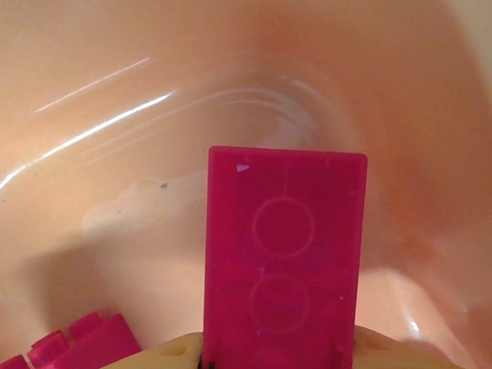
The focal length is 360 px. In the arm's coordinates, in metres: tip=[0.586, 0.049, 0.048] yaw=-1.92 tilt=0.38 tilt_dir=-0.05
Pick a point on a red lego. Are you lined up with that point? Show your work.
Red lego: at (284, 295)
Where the gripper would land: (271, 348)
Gap right in the image ≈ 0.005 m
Gap up in the image ≈ 0.021 m
Image right, in the arm's axes = (cos(yaw), sin(yaw)) = (cos(-1.92), sin(-1.92)) = (-0.342, -0.940)
Image up, in the arm's axes = (-sin(yaw), cos(yaw)) = (0.940, -0.342)
Move = gap right × image right + gap up × image up = 0.005 × (-0.342, -0.940) + 0.021 × (0.940, -0.342) = (0.018, -0.012) m
Goal = tip + move = (0.586, 0.049) + (0.018, -0.012) = (0.604, 0.037) m
Distance to move = √(0.018² + (-0.012)²) = 0.022 m
Lined up (within 0.02 m)? 0.022 ≥ 0.02, so no
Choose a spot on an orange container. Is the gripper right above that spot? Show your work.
Orange container: at (109, 176)
Where the gripper would land: (271, 348)
Gap right in the image ≈ -0.054 m
Gap up in the image ≈ 0.046 m
Image right, in the arm's axes = (cos(yaw), sin(yaw)) = (cos(-1.92), sin(-1.92)) = (-0.342, -0.940)
Image up, in the arm's axes = (-sin(yaw), cos(yaw)) = (0.940, -0.342)
Move = gap right × image right + gap up × image up = -0.054 × (-0.342, -0.940) + 0.046 × (0.940, -0.342) = (0.062, 0.035) m
Goal = tip + move = (0.586, 0.049) + (0.062, 0.035) = (0.648, 0.084) m
Distance to move = √(0.062² + 0.035²) = 0.071 m
Lined up (within 0.02 m)? 0.071 ≥ 0.02, so no
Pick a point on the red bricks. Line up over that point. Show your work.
Red bricks: at (54, 368)
Where the gripper would land: (271, 348)
Gap right in the image ≈ -0.057 m
Gap up in the image ≈ -0.005 m
Image right, in the arm's axes = (cos(yaw), sin(yaw)) = (cos(-1.92), sin(-1.92)) = (-0.342, -0.940)
Image up, in the arm's axes = (-sin(yaw), cos(yaw)) = (0.940, -0.342)
Move = gap right × image right + gap up × image up = -0.057 × (-0.342, -0.940) + (-0.005) × (0.940, -0.342) = (0.015, 0.055) m
Goal = tip + move = (0.586, 0.049) + (0.015, 0.055) = (0.601, 0.104) m
Distance to move = √(0.015² + 0.055²) = 0.057 m
Lined up already (within 0.02 m)? 0.057 ≥ 0.02, so no
